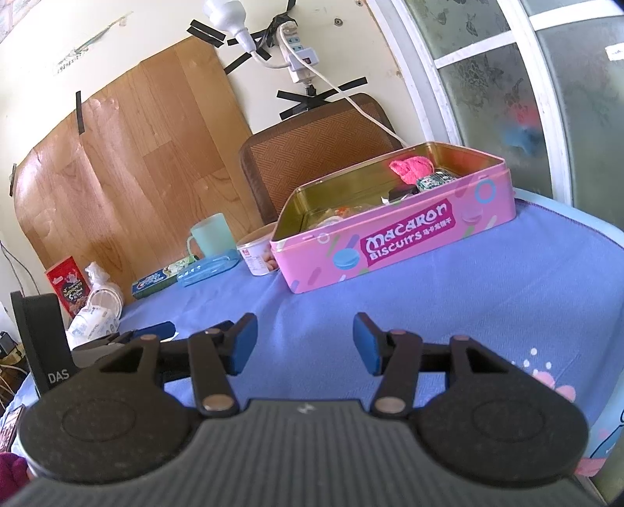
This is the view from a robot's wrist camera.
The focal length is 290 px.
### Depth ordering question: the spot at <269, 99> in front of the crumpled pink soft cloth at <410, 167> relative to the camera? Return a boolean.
false

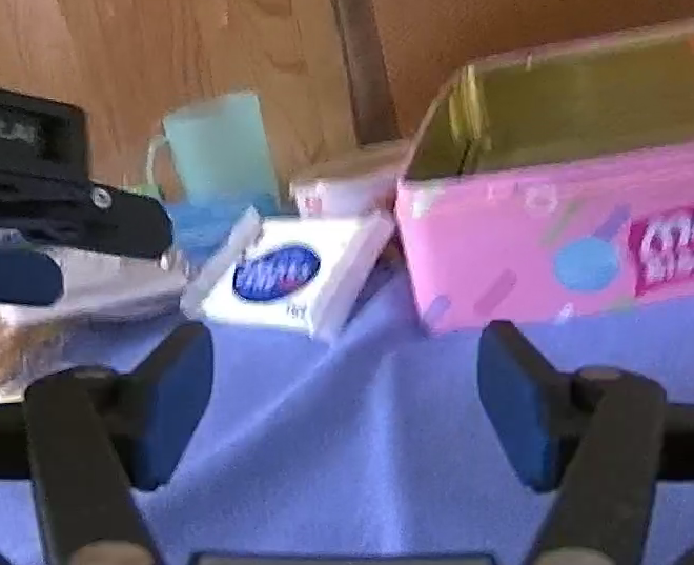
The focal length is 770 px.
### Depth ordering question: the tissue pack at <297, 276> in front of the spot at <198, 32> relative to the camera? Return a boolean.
true

